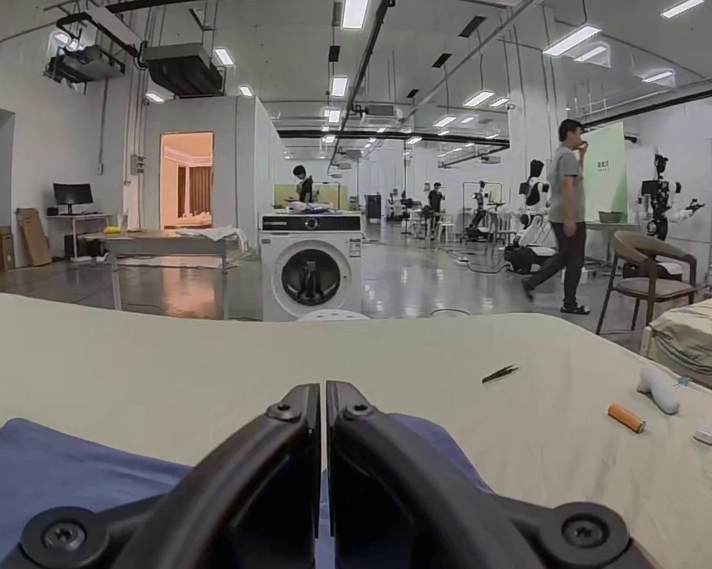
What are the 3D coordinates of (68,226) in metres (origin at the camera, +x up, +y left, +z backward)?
(0.822, 4.984, -4.949)

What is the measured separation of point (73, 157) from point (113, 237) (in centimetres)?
505.9

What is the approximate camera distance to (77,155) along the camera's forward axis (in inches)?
196.87

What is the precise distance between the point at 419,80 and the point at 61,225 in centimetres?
856.6

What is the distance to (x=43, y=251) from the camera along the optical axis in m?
4.21

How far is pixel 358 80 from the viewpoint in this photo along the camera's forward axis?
6.87 metres

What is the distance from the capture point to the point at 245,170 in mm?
6583

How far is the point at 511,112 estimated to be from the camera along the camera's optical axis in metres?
6.67

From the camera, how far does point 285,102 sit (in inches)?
315.69

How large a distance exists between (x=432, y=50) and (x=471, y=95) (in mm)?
1543

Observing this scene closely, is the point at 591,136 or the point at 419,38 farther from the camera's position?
the point at 419,38

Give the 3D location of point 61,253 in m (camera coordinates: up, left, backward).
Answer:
(0.347, 4.990, -4.846)

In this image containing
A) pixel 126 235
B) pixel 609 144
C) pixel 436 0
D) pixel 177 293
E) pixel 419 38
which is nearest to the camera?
pixel 126 235

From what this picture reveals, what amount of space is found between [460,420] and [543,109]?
766.0 cm

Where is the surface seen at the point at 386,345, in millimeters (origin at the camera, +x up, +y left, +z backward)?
(-147, -72, -859)

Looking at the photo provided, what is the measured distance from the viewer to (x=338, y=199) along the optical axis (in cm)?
758.2

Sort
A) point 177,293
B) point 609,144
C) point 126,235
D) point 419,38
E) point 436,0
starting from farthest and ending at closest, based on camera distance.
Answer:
point 419,38
point 436,0
point 609,144
point 177,293
point 126,235

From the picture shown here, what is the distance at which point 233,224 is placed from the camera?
22.135ft

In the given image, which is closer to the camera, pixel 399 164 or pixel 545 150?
pixel 545 150

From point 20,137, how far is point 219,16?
5.12m

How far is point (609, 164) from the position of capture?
14.151 feet

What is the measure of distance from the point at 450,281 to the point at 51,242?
6202 millimetres

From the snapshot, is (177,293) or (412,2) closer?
(177,293)
